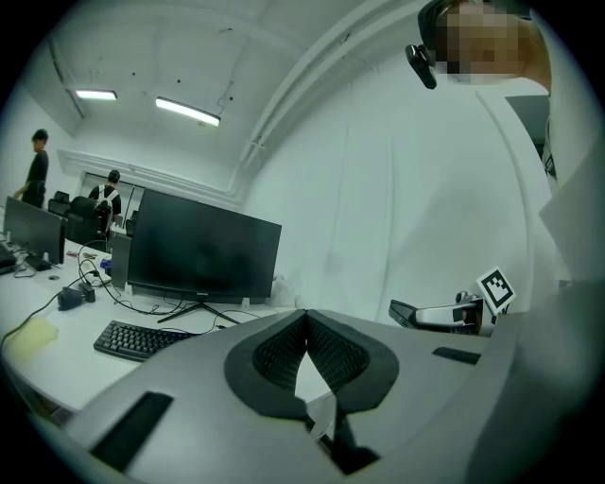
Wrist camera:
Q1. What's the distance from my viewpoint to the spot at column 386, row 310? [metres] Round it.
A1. roughly 0.45 m

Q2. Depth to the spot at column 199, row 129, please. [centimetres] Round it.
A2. roughly 206 cm

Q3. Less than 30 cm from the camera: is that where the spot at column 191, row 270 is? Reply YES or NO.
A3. NO

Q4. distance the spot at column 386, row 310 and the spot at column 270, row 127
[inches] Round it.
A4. roughly 100 in

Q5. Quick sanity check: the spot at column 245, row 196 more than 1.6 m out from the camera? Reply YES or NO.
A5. YES

